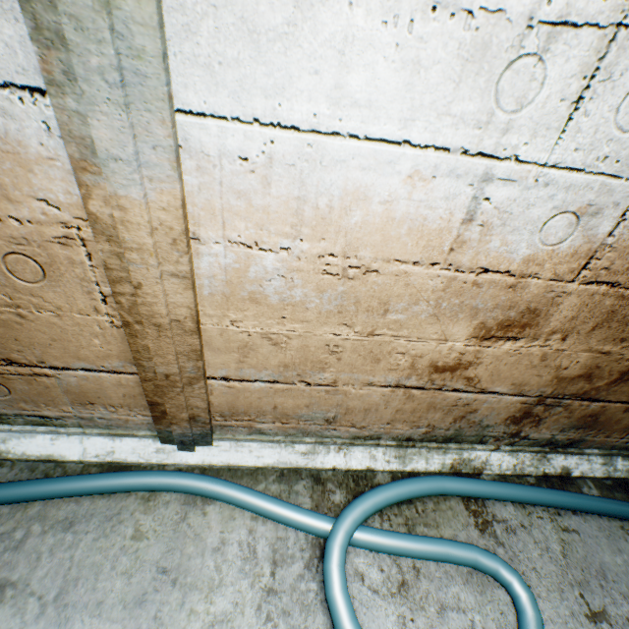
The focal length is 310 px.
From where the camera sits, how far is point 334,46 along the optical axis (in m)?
0.69

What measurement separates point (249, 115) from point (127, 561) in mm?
1743

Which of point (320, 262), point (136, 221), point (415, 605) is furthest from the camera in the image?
point (415, 605)

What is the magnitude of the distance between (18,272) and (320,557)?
5.36ft

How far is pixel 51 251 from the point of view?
3.18 feet

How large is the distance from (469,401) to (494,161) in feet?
3.65

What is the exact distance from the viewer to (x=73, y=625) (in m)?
1.16

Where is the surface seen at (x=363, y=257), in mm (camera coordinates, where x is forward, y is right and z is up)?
(1018, 157, 186)

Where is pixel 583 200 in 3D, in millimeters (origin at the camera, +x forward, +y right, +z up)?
(924, 790, 336)

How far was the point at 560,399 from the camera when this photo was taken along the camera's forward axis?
155 cm

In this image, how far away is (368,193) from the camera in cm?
89

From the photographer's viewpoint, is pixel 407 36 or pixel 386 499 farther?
pixel 386 499

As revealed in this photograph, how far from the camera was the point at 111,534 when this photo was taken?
1.39 metres

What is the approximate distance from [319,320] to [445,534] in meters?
1.30

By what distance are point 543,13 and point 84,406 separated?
2.04 meters

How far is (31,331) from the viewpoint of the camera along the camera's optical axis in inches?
46.0

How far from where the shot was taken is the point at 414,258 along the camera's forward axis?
1028 millimetres

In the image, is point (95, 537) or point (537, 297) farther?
point (95, 537)

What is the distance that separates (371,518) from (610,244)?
1.53 metres

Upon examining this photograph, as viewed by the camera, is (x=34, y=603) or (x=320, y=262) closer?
(x=320, y=262)

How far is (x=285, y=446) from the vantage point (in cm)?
168

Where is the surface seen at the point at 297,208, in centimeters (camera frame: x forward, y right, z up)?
(91, -5, 31)

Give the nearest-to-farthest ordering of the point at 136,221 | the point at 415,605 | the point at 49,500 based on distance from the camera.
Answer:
the point at 136,221 → the point at 415,605 → the point at 49,500
